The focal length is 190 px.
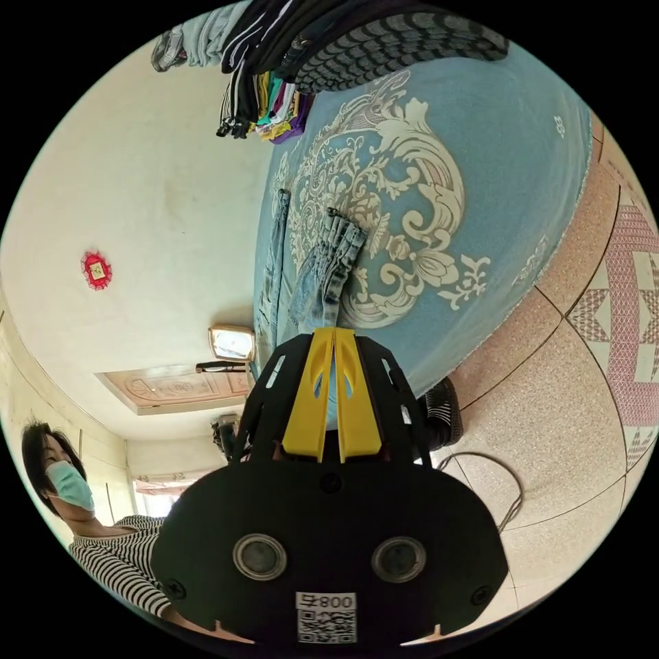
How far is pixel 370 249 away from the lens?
149mm

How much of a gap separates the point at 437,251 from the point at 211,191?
2.936 feet

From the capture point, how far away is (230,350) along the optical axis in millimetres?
1212

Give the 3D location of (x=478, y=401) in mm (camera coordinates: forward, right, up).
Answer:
(445, 427, -194)

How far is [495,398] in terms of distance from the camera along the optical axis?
1.306 ft

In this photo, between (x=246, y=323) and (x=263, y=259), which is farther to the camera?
(x=246, y=323)

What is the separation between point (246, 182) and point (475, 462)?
1.33 metres

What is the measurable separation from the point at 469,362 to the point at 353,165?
554 millimetres

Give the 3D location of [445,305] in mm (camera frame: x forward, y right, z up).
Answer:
(130, 86, 22)

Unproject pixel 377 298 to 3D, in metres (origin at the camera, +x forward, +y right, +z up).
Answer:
(0.153, 0.036, 0.029)

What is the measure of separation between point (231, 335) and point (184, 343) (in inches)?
14.51

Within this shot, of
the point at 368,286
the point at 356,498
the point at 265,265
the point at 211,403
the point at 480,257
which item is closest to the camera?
the point at 356,498

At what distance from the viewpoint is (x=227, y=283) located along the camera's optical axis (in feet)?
3.00

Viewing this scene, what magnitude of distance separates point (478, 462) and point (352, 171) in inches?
30.76

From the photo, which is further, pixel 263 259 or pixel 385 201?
pixel 263 259

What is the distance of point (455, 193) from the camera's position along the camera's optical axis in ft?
0.27

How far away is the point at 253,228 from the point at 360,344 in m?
0.91

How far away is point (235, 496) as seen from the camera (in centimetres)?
3.8

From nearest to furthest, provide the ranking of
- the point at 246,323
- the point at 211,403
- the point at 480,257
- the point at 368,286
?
the point at 480,257 → the point at 368,286 → the point at 246,323 → the point at 211,403

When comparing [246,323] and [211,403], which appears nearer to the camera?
[246,323]

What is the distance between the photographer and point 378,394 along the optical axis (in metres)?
0.08

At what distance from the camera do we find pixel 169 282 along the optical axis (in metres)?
0.75

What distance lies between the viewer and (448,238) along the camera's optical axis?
0.329 feet
